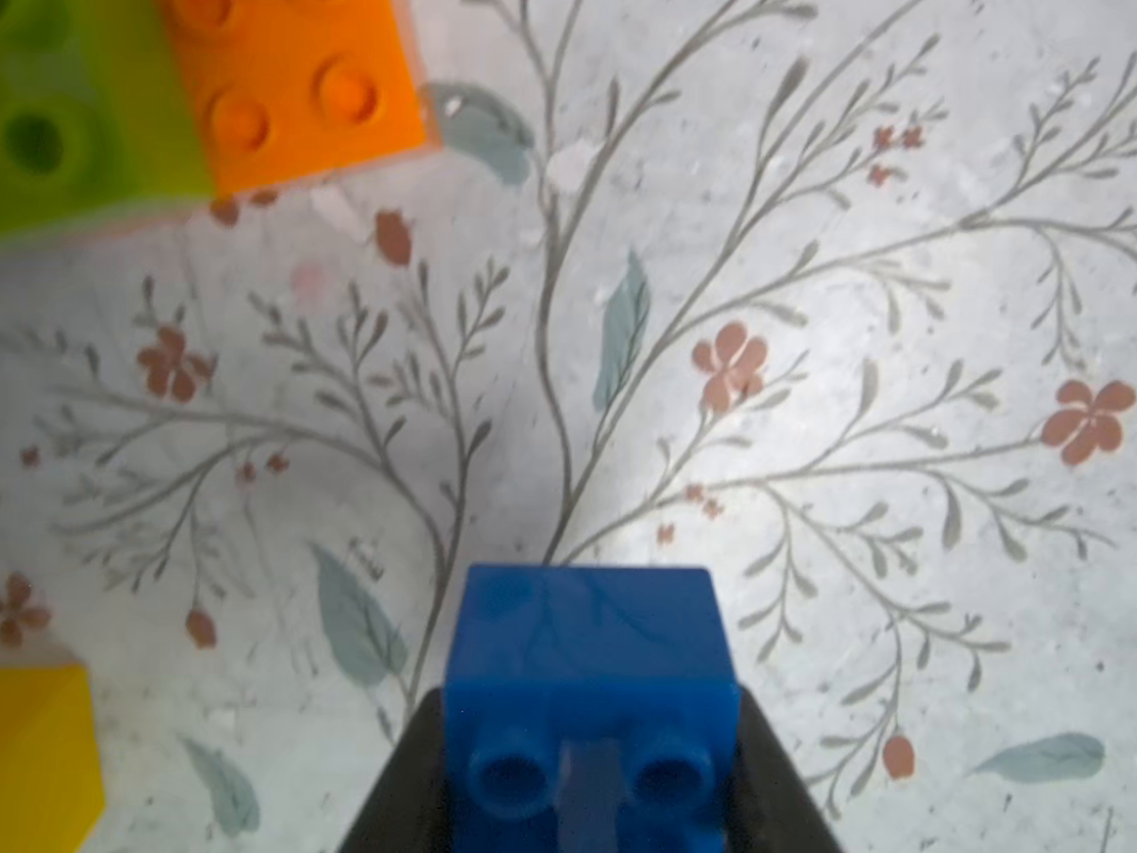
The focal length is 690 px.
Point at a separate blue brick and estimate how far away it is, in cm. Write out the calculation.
Pixel: (591, 685)
Edge pixels: (446, 759), (732, 759)
Size in the image = 732 - 446 = 286 px
Physical size: about 3.1 cm
Distance = focal length * physical size / size in the image = 690 * 3.1 / 286 = 7.5 cm
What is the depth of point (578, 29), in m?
0.114
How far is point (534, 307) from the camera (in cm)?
12.2
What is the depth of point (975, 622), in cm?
14.0
